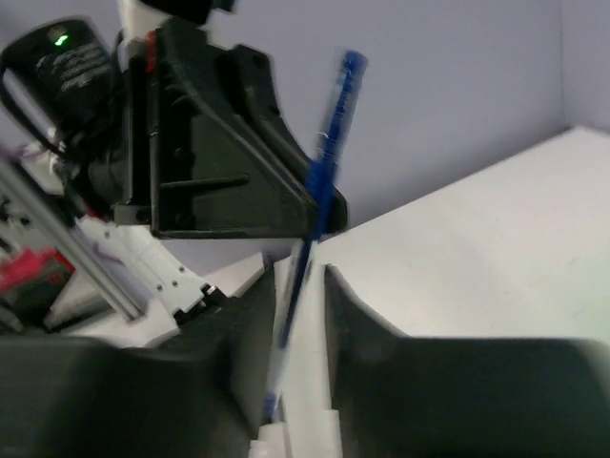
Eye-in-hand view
Query: how much further does the gripper need to advance to be level with the blue pen at [318, 191]
Result: 15 mm.
Query: Give the horizontal offset in the image from the fingertips to the blue pen at [318, 191].
Result: Right 8 mm.
